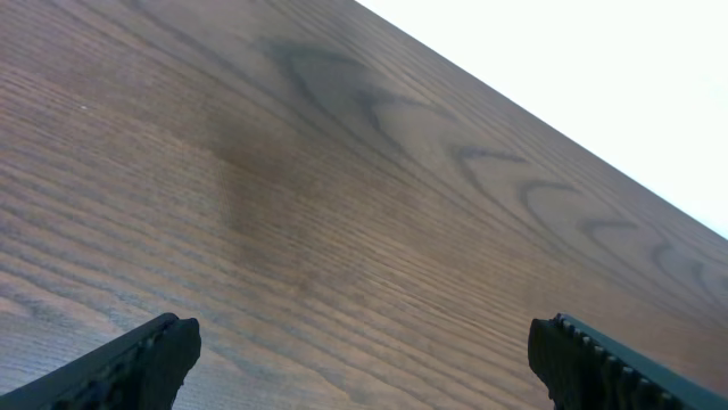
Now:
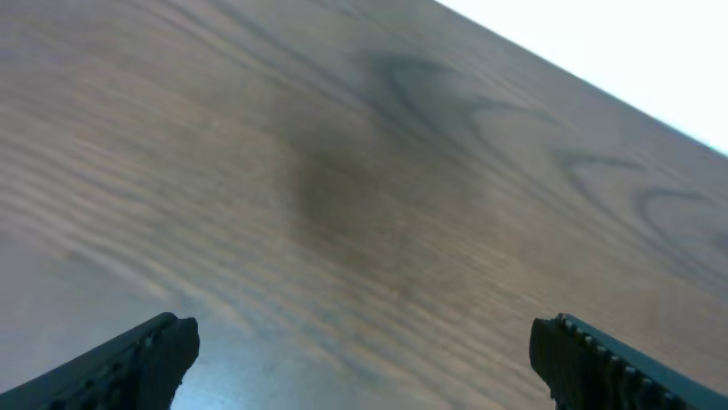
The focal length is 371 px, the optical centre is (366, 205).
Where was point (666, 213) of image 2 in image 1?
[543, 202]
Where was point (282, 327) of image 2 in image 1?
hidden
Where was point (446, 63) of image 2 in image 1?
[347, 54]
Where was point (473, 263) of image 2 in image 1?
[373, 255]
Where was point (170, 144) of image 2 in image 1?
[19, 130]
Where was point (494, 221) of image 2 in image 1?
[393, 213]
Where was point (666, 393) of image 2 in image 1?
on the gripper
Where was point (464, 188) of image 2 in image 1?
[364, 181]
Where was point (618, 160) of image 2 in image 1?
[505, 154]
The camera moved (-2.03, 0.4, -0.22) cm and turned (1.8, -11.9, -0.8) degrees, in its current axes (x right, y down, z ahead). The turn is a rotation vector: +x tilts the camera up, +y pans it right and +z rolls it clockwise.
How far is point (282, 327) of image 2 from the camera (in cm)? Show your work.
In image 1: hidden, so can't triangulate
Depth ~ 27.3 cm
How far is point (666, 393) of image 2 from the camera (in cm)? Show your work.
In image 1: it moves with the camera, so can't triangulate
Depth ~ 5.9 cm
